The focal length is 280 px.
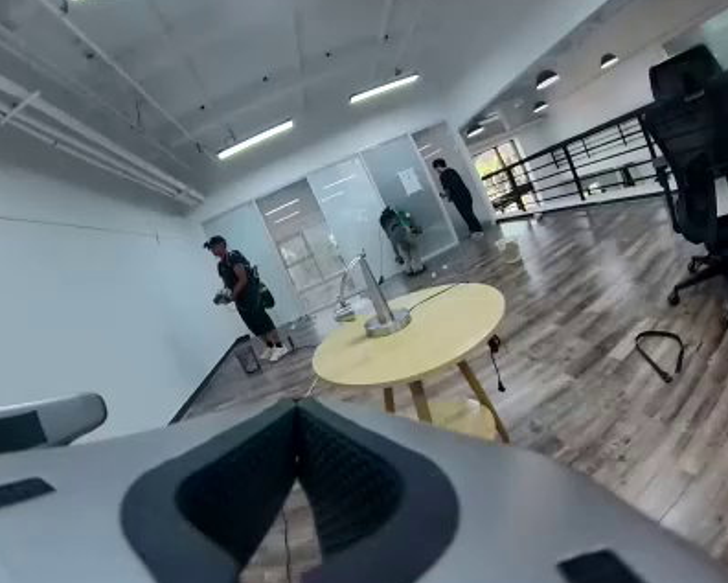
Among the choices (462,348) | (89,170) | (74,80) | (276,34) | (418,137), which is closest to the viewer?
(462,348)

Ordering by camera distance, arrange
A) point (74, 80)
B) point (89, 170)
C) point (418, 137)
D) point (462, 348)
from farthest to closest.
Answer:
point (418, 137) > point (89, 170) > point (74, 80) > point (462, 348)

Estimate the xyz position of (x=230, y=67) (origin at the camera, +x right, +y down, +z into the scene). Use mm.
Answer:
(-1663, -3073, 2762)

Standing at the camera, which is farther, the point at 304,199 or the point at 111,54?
the point at 304,199

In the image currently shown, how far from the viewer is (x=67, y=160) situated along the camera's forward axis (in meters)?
1.695

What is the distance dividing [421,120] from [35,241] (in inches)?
241.59

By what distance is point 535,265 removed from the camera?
2761 millimetres

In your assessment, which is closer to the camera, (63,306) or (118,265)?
(63,306)

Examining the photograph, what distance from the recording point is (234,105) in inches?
134.15

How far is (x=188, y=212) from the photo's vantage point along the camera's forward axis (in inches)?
178.92

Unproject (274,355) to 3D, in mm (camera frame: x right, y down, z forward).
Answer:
(-1105, 841, 3378)

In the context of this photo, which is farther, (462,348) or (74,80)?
(74,80)

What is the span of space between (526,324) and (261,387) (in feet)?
7.754

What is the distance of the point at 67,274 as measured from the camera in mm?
1494

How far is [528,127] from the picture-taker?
5.769 m

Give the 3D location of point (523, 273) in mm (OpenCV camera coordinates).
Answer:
(1620, -160, 2762)

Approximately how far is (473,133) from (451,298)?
625.9 cm

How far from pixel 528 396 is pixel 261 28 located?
4373 millimetres

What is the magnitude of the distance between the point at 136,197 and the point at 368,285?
4.056 meters

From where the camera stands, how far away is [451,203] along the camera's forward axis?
5279 mm

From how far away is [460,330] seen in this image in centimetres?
71.9

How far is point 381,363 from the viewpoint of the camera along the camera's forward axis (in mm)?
707

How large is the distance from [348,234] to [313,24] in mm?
3475
